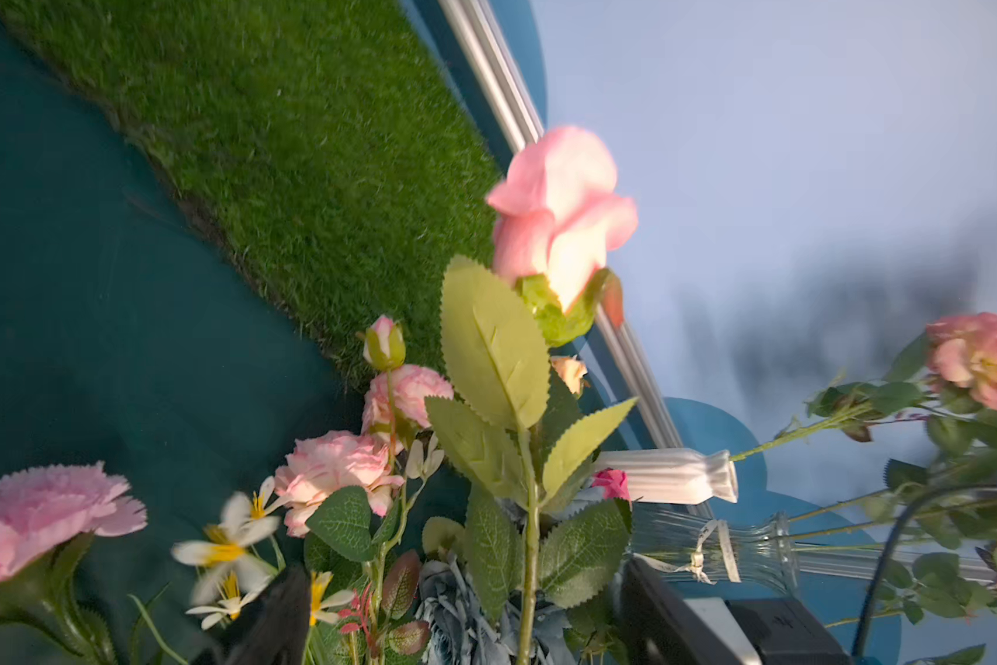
**If a scanner moves across this frame right to left, which of the white ribbed vase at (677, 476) or the pink rosebud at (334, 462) gets scanned earlier?
[A] the white ribbed vase
[B] the pink rosebud**
[A] the white ribbed vase

**Scanning the image right to left, which of the pink rosebud or the frilly pale pink carnation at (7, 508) would the arm reach last?
[A] the pink rosebud
[B] the frilly pale pink carnation**
[B] the frilly pale pink carnation

**From the camera's view, which side of the frilly pale pink carnation, left or right, is nearer to the gripper?
[A] left
[B] right**
[B] right

**Dragging the white ribbed vase to the left in the image: away from the centre or toward the centre?
[A] away from the centre
[B] toward the centre**
[B] toward the centre

**Pulled directly away from the camera, would the white ribbed vase lead the way ahead of the frilly pale pink carnation?
[A] yes
[B] no**
[A] yes

